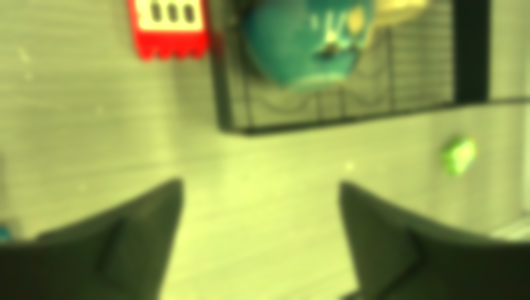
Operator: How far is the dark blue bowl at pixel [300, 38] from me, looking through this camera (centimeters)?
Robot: 20.3 cm
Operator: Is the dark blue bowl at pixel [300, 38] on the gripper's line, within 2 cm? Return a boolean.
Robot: false
